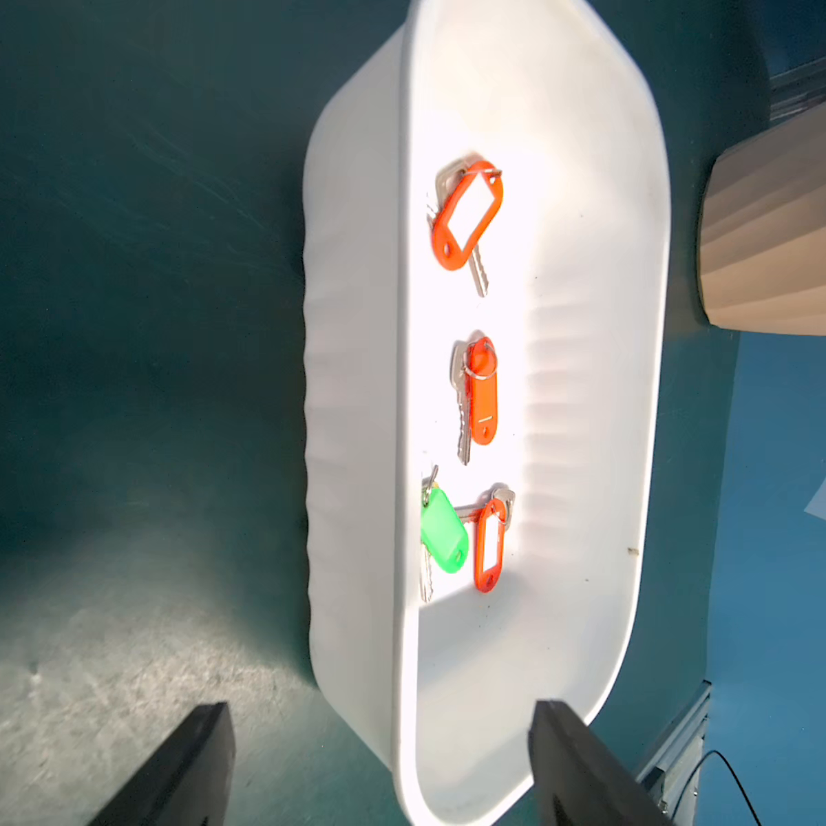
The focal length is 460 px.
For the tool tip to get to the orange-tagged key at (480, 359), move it 4.4 centimetres right, 2.1 centimetres up and 14.0 centimetres forward.
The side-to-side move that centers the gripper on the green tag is 2.7 centimetres right.
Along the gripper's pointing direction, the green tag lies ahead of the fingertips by 10.4 centimetres.
